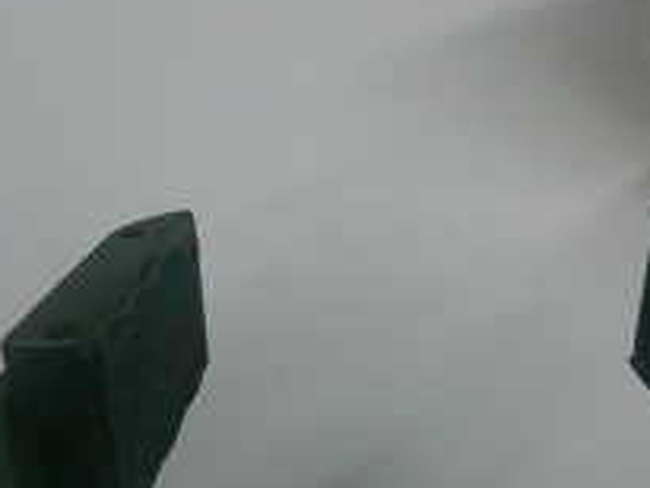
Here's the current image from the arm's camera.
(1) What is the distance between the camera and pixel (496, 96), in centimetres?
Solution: 20.6
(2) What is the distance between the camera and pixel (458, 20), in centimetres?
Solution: 22.8
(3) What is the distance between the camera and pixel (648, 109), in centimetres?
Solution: 20.8
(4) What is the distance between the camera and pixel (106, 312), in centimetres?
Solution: 7.8
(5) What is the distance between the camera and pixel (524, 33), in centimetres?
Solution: 22.7
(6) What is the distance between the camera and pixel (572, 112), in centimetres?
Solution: 20.4
